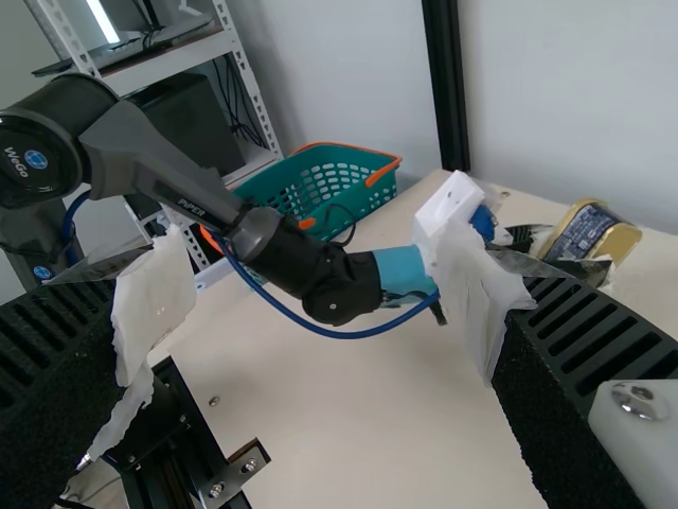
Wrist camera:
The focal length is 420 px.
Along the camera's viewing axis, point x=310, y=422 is 48.0cm out.
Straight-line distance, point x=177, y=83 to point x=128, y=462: 103.9cm.
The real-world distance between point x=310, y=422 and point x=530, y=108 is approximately 57.0cm.
